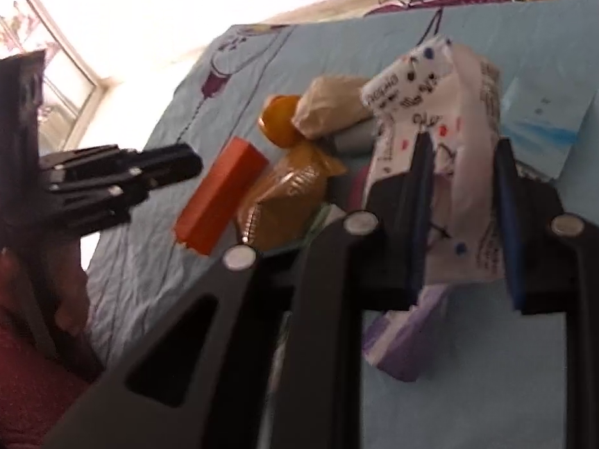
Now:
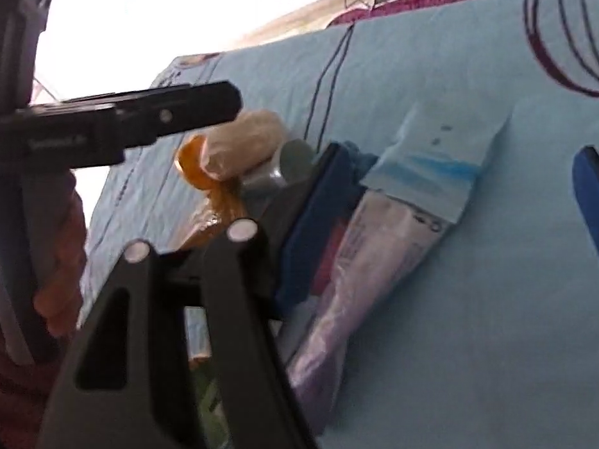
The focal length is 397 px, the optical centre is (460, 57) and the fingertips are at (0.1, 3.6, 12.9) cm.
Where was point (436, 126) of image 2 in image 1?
[536, 98]
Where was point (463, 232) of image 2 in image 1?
[560, 187]
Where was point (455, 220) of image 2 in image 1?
[556, 176]
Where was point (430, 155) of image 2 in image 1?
[534, 121]
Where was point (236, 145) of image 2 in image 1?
[339, 103]
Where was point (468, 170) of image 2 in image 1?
[567, 136]
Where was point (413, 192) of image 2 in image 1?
[521, 151]
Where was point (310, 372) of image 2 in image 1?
[401, 340]
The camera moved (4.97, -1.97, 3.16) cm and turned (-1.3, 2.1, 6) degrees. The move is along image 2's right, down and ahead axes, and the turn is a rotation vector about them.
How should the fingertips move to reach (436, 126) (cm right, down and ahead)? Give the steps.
In image 1: (536, 98)
Lens distortion: small
Corrected for the turn = (536, 98) rotated by (1.3, -2.1, -6) degrees = (524, 81)
Disparity in x = 524 - 436 = 88 px
Pixels from centre = 524 - 460 = 64 px
Depth = (focal length * move right - pixels from centre * move ahead) / disparity = (397 * 4.97 - 64 * 3.16) / 88 = (1973.09 - 202.24) / 88 = 1770.85 / 88 = 20.1 cm
Right of the camera = (x - centre x) * depth / focal length = (436 - 460) * 20.1 / 397 = -1.2 cm
Down from the camera = (y - centre y) * depth / focal length = (126 - 57) * 20.1 / 397 = 3.5 cm
Offset = (right, down, depth) - fingertips = (-1.2, 3.5, 20.1) - (0.1, 3.6, 12.9) = (-1.3, -0.1, 7.2) cm
Between the fingers? no
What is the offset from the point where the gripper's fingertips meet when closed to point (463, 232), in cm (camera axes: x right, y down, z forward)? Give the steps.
In image 1: (560, 187)
Lens distortion: too large to triangulate
Depth by eye ~ 16.7 cm
Right of the camera ~ 0.1 cm
Down from the camera ~ 7.9 cm
Offset = (right, down, depth) - fingertips = (0.1, 7.9, 16.7) - (0.1, 3.6, 12.9) = (0.0, 4.3, 3.8) cm
Between the fingers? no
